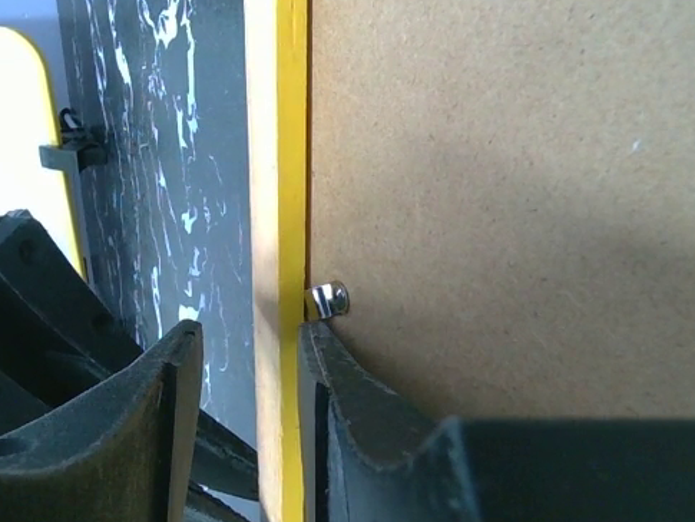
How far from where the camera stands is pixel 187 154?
0.796 ft

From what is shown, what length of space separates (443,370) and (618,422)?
80 mm

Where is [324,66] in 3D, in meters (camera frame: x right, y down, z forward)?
(-0.005, -0.040, 0.128)

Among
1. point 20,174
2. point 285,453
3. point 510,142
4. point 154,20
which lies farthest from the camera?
point 20,174

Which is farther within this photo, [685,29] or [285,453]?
[285,453]

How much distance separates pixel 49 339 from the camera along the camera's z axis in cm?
17.9

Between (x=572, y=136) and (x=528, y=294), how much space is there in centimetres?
2.4

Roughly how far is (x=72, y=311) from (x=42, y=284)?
1.2cm

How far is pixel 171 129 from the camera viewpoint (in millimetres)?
256

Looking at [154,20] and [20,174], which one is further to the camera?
[20,174]

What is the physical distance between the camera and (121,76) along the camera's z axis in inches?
12.24

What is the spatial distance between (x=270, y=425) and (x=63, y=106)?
1.233ft

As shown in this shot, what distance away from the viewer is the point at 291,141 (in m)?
0.137

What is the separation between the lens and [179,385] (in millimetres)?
119

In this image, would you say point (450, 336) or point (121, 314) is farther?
point (121, 314)

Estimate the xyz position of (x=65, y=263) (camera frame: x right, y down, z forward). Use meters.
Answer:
(-0.089, 0.001, 0.187)

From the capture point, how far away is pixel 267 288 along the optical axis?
0.155 metres

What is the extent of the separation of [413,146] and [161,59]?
17.6 cm

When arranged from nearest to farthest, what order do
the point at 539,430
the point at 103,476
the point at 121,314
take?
the point at 539,430, the point at 103,476, the point at 121,314

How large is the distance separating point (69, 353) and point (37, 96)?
230mm

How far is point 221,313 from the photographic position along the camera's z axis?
0.245 m

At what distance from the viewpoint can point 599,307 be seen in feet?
0.280

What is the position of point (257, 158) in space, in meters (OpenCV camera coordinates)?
(-0.021, -0.024, 0.144)
